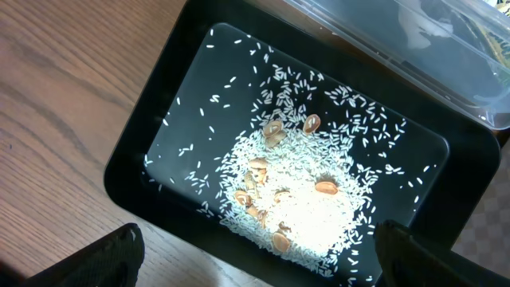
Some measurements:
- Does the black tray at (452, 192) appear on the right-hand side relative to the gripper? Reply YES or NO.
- YES
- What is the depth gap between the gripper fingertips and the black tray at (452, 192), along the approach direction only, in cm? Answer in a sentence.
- The along-axis distance from the fingertips to the black tray at (452, 192) works out to 10.9cm.
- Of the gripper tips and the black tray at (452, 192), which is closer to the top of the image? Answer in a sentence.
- The black tray at (452, 192) is nearer the top of the image than the gripper tips.
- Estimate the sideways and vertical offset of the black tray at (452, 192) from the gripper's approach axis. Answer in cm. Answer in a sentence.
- The alignment correction needed for the black tray at (452, 192) in the gripper's frame is 16.8cm to the right and 6.2cm down.
